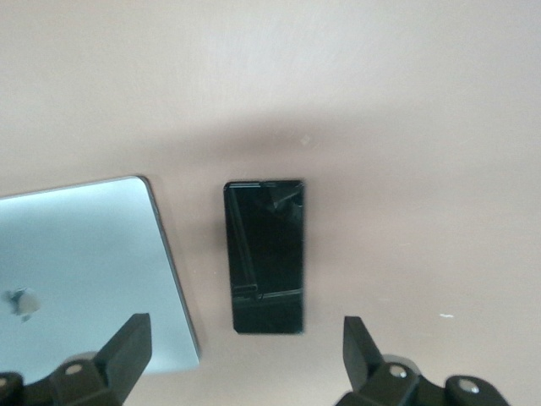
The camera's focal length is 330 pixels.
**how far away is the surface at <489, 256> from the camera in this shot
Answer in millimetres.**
I'd say 316 mm.

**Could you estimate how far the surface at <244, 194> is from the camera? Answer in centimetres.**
I'd say 29.0 cm.

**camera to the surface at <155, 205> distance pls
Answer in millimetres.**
Close to 305 mm.

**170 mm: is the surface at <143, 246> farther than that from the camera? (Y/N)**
Y

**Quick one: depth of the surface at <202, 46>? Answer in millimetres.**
262 mm or so.

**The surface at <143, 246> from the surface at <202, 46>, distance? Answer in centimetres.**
The distance is about 18.7 cm.

